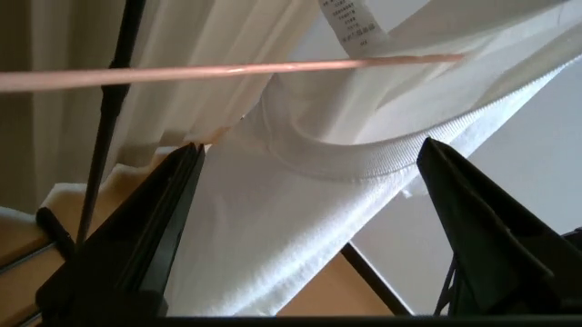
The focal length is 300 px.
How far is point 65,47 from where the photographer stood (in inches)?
21.46

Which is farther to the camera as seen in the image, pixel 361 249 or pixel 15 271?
pixel 361 249

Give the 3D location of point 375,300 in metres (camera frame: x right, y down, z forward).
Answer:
(0.451, 0.708, 1.513)

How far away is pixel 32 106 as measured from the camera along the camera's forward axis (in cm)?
58.8

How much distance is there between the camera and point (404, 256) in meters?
1.400

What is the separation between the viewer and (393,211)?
4.413 feet

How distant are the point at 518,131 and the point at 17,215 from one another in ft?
5.378

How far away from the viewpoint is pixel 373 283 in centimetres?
154.4

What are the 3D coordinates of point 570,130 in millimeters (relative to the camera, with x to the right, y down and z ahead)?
(879, -104, 903)

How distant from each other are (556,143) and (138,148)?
141.5 cm

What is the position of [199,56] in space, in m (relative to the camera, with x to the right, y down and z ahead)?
(-0.249, -0.303, 0.828)

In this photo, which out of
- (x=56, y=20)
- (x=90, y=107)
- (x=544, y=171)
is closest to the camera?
(x=56, y=20)

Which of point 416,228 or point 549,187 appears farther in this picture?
point 416,228

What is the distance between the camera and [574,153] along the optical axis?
3.001ft

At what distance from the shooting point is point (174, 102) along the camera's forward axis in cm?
95.8

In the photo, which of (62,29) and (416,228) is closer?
(62,29)

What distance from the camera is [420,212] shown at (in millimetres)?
1277

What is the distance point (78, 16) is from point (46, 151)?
0.397 meters

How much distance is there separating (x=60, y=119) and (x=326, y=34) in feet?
3.110

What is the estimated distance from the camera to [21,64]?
51.3 cm

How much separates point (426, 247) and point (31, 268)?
1.458m

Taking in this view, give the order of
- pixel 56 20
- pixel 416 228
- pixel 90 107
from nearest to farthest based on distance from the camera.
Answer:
pixel 56 20 < pixel 90 107 < pixel 416 228

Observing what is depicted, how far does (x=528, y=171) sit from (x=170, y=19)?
47.17 inches
